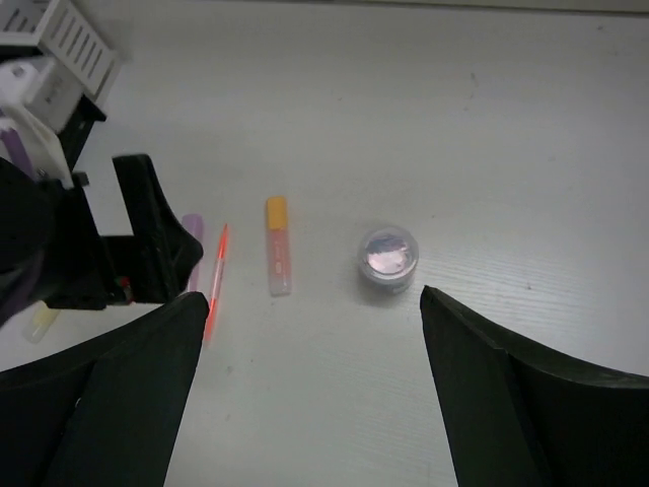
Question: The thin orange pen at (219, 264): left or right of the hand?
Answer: left

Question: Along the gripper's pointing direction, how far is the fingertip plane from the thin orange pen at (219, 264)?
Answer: about 20.1 centimetres

